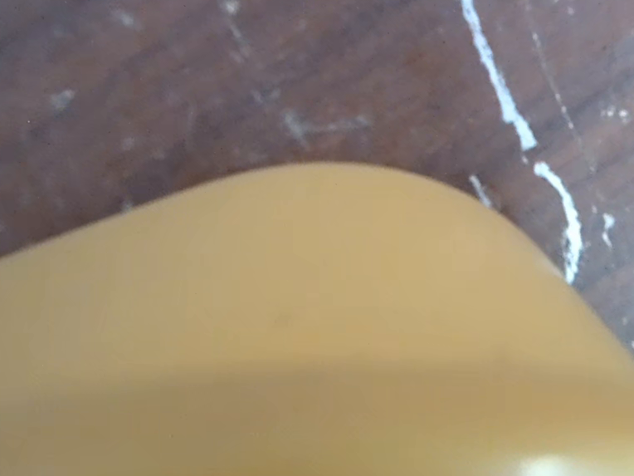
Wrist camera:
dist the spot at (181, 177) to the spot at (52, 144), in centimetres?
1.5 centimetres
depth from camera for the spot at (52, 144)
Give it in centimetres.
8.5 centimetres
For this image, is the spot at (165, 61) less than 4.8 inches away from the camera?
yes
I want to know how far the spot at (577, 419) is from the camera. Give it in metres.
0.077 metres
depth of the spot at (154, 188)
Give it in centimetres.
8.7 centimetres
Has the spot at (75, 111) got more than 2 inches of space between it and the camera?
yes
